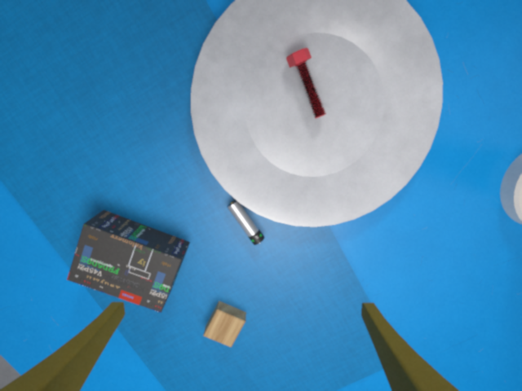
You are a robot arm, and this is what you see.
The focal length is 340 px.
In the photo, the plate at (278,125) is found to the right of the gripper.
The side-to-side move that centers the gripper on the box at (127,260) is 12.0 cm to the left.
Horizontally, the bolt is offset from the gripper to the right.
